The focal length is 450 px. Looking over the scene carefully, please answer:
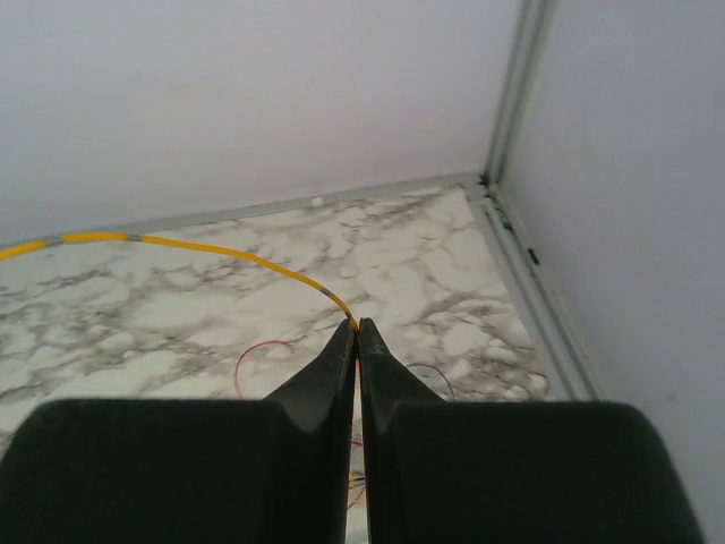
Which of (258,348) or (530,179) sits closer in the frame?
(258,348)

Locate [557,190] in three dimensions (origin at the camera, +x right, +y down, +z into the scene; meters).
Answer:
(0.249, -0.107, 0.570)

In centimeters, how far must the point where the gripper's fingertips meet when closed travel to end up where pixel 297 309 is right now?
42.9

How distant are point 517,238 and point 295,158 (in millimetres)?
350

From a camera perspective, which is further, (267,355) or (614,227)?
(267,355)

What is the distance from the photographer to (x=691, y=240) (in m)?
0.374

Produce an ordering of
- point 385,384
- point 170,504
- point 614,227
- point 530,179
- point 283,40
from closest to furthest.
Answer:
1. point 170,504
2. point 385,384
3. point 614,227
4. point 283,40
5. point 530,179

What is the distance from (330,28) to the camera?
51.4 centimetres

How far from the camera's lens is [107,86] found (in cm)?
52.0

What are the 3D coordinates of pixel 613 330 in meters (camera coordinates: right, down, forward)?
(0.284, 0.064, 0.505)

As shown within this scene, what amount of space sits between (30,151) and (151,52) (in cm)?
22.1

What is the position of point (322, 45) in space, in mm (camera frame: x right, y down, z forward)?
(-51, -273, 528)

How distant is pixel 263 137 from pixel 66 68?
0.233 metres

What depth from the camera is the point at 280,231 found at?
2.135 ft

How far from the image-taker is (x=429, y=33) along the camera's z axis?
540 millimetres

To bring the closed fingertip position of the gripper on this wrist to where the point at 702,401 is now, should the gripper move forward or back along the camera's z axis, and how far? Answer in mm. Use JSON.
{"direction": "forward", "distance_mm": 243}

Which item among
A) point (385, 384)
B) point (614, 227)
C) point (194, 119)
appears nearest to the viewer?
point (385, 384)

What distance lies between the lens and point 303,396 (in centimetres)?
8.2

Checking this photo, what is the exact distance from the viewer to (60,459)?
0.031 m

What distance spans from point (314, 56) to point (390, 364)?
20.62 inches

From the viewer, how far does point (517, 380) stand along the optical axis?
0.500 metres

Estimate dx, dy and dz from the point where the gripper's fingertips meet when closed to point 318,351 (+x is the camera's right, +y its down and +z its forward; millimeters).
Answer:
(-49, 75, 383)

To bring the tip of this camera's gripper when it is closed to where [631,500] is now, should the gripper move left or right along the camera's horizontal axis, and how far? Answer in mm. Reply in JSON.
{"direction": "right", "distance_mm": 23}

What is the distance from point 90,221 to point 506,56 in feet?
2.123

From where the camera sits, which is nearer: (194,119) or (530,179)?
(194,119)

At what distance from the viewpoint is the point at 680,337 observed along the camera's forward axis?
40.6 centimetres

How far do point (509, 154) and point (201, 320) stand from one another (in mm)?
508
